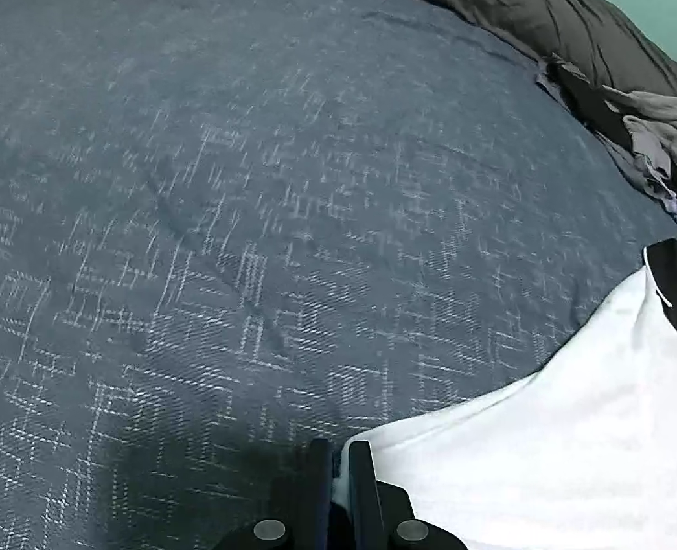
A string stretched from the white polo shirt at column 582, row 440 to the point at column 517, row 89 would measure 0.41 m.
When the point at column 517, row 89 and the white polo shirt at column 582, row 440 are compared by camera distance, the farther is the point at column 517, row 89.
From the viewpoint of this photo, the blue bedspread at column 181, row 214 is 0.16 m away.
